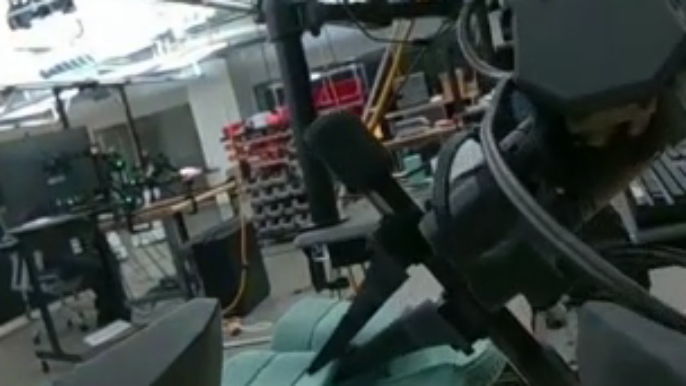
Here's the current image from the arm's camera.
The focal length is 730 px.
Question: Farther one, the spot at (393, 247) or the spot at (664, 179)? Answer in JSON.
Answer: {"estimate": "spot at (664, 179)"}

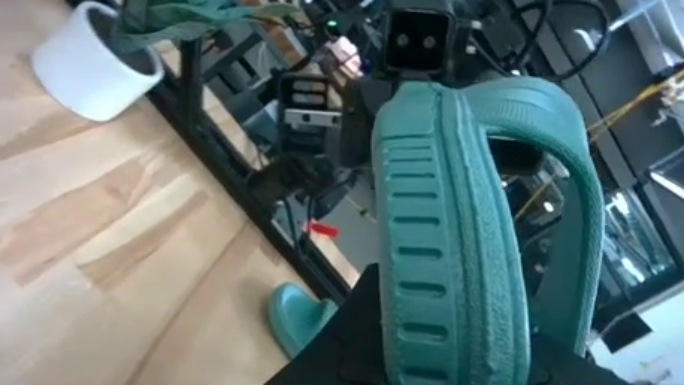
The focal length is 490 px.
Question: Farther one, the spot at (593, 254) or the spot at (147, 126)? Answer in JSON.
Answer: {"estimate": "spot at (147, 126)"}

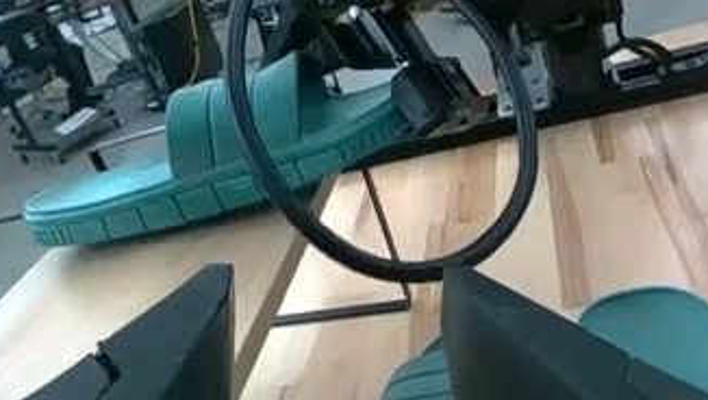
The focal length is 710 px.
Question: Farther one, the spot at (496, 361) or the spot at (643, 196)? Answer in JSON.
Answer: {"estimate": "spot at (643, 196)"}

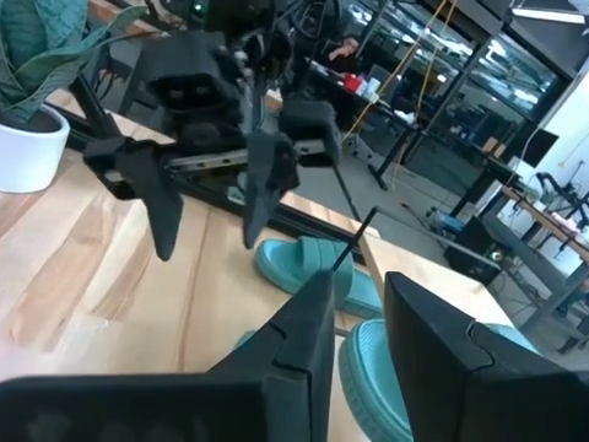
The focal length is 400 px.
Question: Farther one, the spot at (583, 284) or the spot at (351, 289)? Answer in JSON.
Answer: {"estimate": "spot at (583, 284)"}

